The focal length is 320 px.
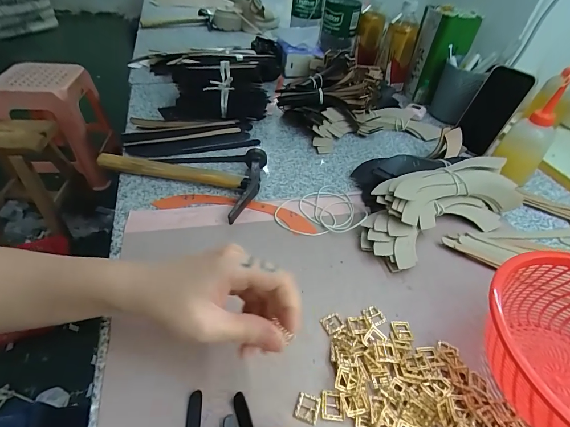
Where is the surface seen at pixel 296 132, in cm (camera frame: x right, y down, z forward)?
(2.2, -14.9, 58.9)

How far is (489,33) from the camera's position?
63.1cm

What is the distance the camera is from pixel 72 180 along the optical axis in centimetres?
136.3

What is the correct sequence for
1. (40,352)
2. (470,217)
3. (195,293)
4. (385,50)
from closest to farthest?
1. (195,293)
2. (470,217)
3. (385,50)
4. (40,352)

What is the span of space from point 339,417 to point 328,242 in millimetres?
193

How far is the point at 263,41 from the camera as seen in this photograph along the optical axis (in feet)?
2.822

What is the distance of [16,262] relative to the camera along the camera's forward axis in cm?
27.9

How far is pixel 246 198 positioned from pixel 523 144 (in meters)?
0.422

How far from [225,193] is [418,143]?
0.369m

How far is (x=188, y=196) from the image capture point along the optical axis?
1.460ft

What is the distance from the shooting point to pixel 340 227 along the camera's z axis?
16.51 inches

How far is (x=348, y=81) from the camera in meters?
0.596

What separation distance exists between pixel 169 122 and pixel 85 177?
1.116 metres

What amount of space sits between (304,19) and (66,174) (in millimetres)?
1142

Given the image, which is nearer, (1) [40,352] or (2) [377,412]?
(2) [377,412]

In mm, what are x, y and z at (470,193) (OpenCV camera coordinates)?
(259, -27, 445)

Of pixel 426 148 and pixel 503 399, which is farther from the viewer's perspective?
pixel 426 148

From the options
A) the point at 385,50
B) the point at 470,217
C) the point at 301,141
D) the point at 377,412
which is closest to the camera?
the point at 377,412

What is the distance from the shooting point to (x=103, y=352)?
0.292 m

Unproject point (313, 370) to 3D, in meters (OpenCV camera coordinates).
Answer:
(0.026, 0.144, 0.291)

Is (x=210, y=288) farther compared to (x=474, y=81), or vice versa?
(x=474, y=81)

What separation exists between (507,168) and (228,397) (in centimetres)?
52.3

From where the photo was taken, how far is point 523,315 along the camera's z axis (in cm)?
33.8
